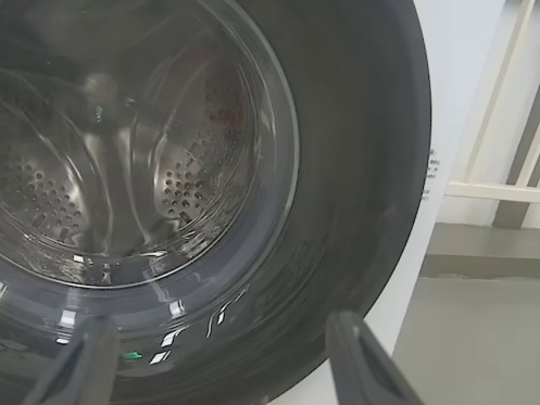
hey which is further back, point (256,24) or point (539,368) point (539,368)
Depth-wise, which is further back, point (243,55) or point (511,275)? point (511,275)
How far back from the lens is point (313,252) (cm)? Digits only. 44.8
Report the depth value at point (135,379). (Unit: cm) Digits only. 44.0
So how far away from us is point (270,62) in this picture (cm)? Digits only. 41.3
Tell me how far it is between point (313,252) and point (539,368). (Unit: cm) Digits only. 98.7
Give me the direct distance from point (135,379) to point (270,62). (Unit: cm) Digits only. 28.3
